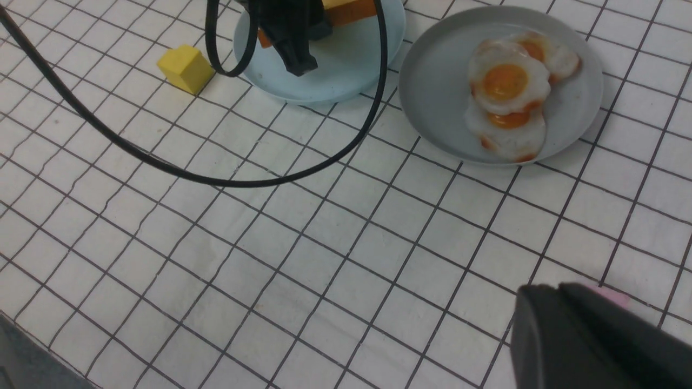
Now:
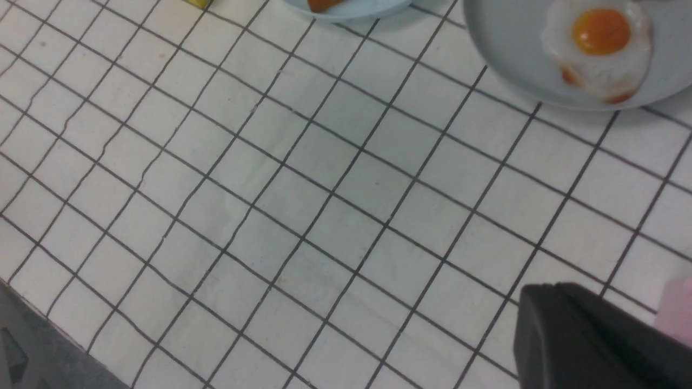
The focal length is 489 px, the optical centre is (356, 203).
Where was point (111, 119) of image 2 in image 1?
[113, 180]
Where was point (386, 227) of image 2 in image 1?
[346, 259]
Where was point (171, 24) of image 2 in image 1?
[167, 106]
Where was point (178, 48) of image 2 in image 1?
[173, 125]
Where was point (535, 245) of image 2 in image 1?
[465, 268]
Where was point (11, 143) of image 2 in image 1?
[23, 202]
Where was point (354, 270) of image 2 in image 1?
[321, 294]
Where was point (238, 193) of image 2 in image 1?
[222, 236]
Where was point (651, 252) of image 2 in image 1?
[555, 270]
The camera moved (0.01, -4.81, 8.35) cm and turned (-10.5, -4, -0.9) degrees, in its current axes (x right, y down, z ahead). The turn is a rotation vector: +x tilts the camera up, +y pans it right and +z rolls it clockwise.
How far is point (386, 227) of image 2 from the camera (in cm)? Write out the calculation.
Same point in image 1: (346, 259)
Lens distortion: small
Corrected for the turn = (346, 259) rotated by (10.5, 4, 0.9) degrees = (380, 169)
Parallax in y = 169 - 227 = -58 px
Pixels from centre = 169 - 203 = -34 px
Depth = (focal length * move down - pixels from centre * move ahead) / parallax = (489 * (-4.81) - (-34) * 8.35) / (-58) = (-2352.09 - (-283.9)) / (-58) = -2068.19 / (-58) = 35.7 cm
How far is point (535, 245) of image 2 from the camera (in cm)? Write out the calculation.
Same point in image 1: (465, 268)
Lens distortion: small
Corrected for the turn = (465, 268) rotated by (10.5, 4, 0.9) degrees = (500, 180)
Parallax in y = 180 - 245 = -65 px
Pixels from centre = 180 - 203 = -23 px
Depth = (focal length * move down - pixels from centre * move ahead) / parallax = (489 * (-4.81) - (-23) * 8.35) / (-65) = (-2352.09 - (-192.05)) / (-65) = -2160.04 / (-65) = 33.2 cm
